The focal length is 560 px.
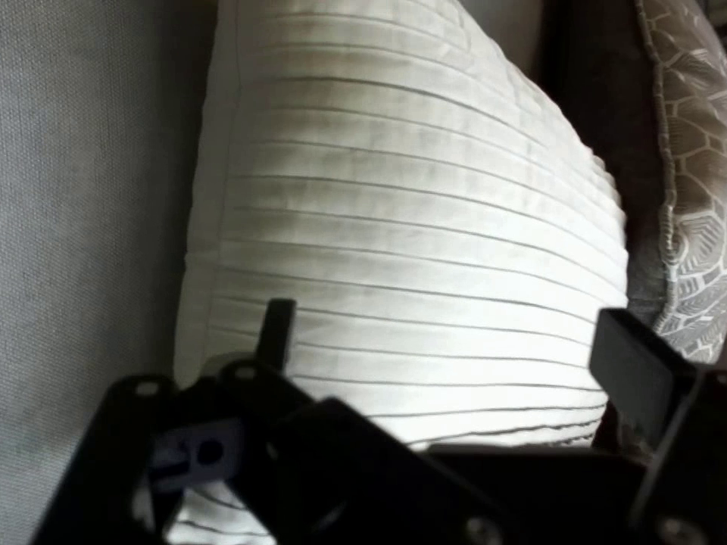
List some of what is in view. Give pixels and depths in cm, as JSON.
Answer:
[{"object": "cream-white pillow", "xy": [402, 227], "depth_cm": 22.3}, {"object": "tan pillow", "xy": [712, 174], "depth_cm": 38.5}]

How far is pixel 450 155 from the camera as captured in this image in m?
0.235

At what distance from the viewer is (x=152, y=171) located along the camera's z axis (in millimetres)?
254

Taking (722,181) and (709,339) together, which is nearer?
(722,181)

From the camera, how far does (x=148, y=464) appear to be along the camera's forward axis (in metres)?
0.088

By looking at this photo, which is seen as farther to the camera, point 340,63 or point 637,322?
point 340,63

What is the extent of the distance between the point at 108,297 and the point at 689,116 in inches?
16.24

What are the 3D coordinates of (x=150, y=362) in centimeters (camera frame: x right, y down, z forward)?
(-9.9, 4.2, 25.2)

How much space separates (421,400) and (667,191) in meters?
0.243

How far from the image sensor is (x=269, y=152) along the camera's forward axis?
0.218 meters

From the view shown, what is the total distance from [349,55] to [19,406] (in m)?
0.189

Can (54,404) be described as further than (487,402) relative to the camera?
No

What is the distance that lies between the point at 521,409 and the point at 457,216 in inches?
4.53

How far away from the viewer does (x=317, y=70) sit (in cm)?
21.5

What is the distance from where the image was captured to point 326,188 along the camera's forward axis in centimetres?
21.5

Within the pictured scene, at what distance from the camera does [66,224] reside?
225 mm

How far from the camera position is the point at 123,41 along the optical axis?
0.242 metres

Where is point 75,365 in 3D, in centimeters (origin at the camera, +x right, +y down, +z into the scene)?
(-12.1, 3.9, 22.7)
